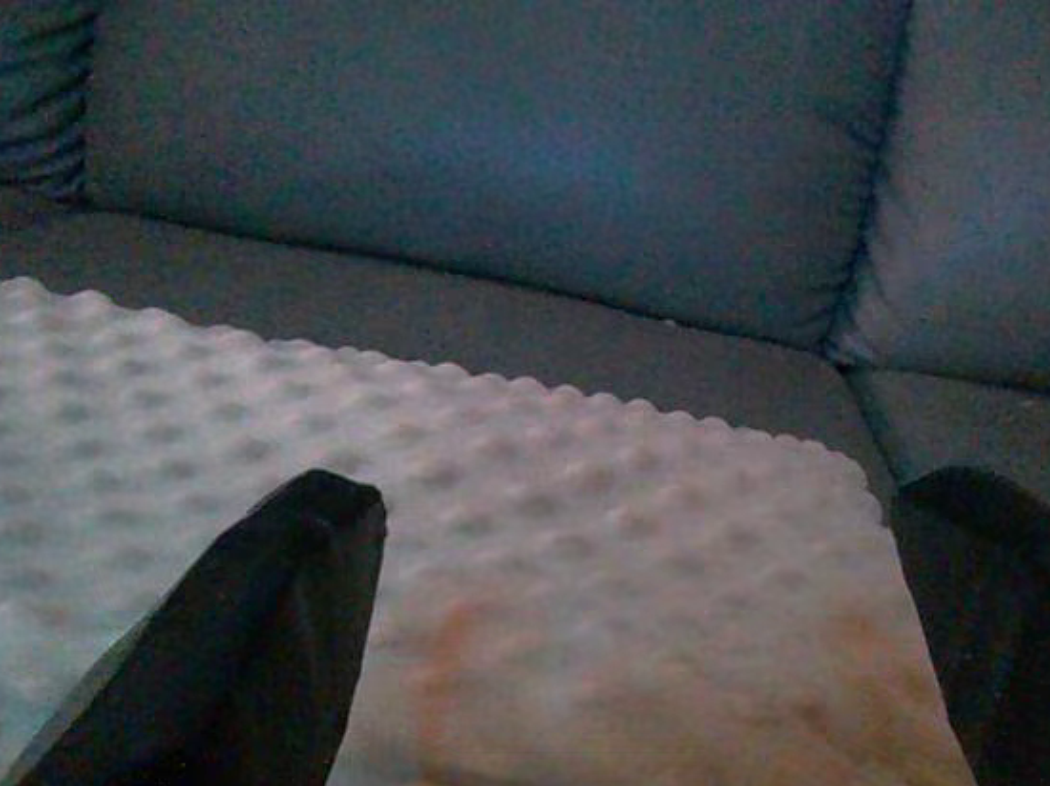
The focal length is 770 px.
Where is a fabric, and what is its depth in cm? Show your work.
Pixel: (661, 161)
Edges: (90, 173), (869, 173)
Apparent span = 869 - 90 = 779 px
Actual span ≈ 49.9 cm
Depth = focal length · actual span / apparent span = 770 · 49.9 / 779 = 49.3 cm
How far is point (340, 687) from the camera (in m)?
0.09
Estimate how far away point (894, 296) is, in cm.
48.4
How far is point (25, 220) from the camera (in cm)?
46.6
